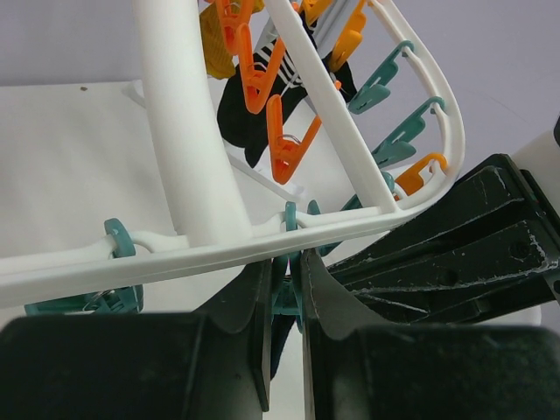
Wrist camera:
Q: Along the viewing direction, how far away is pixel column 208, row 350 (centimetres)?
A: 4.2 cm
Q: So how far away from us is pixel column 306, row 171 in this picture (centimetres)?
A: 73.5 cm
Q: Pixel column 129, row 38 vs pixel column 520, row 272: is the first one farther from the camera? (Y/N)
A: Y
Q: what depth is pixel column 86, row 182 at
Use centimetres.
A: 50.1 cm
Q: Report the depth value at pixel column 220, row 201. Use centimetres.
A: 11.3 cm
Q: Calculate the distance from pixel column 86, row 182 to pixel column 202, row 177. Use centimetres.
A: 47.0 cm
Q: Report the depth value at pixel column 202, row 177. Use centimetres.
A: 11.5 cm
